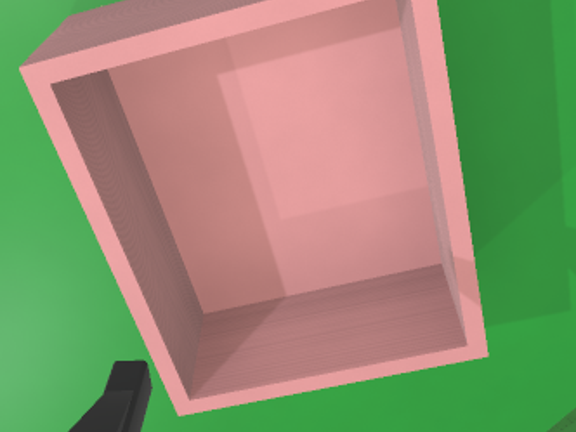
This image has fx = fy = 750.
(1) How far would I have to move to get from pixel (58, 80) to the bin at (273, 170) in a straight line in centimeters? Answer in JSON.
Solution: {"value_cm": 10.9}
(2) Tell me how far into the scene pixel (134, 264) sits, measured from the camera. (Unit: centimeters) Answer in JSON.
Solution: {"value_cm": 28.1}
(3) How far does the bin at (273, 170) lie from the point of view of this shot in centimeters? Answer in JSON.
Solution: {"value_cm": 32.6}
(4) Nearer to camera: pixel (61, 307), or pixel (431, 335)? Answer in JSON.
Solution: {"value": "pixel (431, 335)"}
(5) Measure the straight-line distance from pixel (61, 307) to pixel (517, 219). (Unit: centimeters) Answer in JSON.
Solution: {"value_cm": 21.9}
